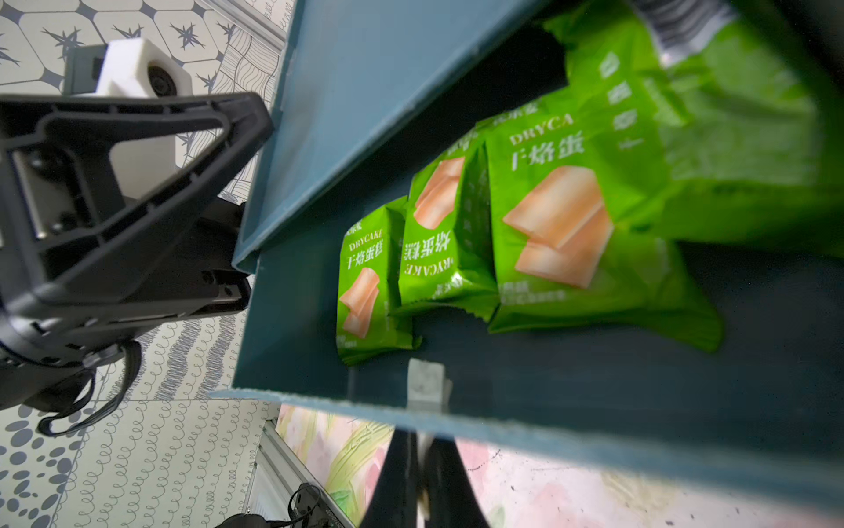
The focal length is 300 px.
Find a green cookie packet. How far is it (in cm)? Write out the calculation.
Location: (373, 332)
Endpoints: (366, 216), (378, 353)
Apparent size = sqrt((378 - 366)^2 + (353 - 216)^2) = 138 px
Actual size: about 6.1 cm
Depth = focal length * actual size / apparent size = 300 * 6.1 / 138 = 13.3 cm
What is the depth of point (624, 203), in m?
0.067
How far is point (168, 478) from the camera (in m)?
0.501
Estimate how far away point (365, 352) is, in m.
0.137
